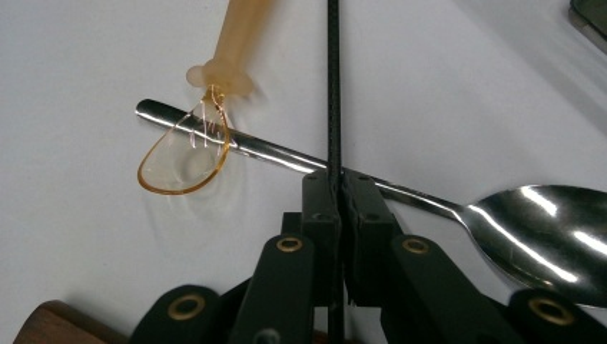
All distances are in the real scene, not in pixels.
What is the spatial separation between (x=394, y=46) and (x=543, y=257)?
0.10 m

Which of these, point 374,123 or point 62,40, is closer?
point 374,123

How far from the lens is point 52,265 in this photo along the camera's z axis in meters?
0.11

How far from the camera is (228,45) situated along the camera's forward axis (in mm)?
129

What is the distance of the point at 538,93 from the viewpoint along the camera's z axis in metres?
0.13

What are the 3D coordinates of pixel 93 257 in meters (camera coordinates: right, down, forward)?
(-0.073, 0.030, 0.108)

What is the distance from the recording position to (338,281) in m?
0.08

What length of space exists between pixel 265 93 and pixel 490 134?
91 millimetres

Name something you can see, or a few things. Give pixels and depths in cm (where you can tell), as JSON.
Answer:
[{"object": "clear amber plastic spoon", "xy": [193, 135]}, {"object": "thin black stick", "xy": [332, 86], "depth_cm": 12.9}, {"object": "metal spoon", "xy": [528, 230], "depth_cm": 10.0}]

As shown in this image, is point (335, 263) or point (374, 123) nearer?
point (335, 263)

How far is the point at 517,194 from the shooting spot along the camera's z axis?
0.344 feet

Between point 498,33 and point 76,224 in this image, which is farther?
point 498,33

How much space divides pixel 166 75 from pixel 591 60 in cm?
18.3

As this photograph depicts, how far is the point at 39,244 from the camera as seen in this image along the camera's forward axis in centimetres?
11.1

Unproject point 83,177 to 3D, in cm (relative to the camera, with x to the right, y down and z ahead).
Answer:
(-8.6, 0.2, 12.0)

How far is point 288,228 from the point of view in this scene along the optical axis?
0.08 meters

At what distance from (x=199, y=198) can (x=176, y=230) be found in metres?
0.01

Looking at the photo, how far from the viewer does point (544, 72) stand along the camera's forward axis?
0.13 metres
